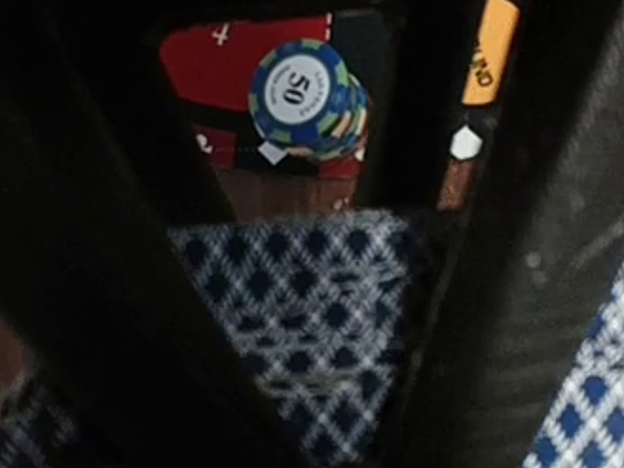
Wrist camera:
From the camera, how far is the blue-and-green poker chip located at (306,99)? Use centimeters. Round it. 23 centimeters.
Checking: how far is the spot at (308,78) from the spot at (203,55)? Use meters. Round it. Close to 0.10 meters.
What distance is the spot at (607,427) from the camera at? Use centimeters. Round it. Around 5 centimeters.
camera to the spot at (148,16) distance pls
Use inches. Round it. I'd estimate 3 inches.
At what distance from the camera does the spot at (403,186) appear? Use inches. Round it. Depth: 3 inches.
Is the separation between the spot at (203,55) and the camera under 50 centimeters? yes
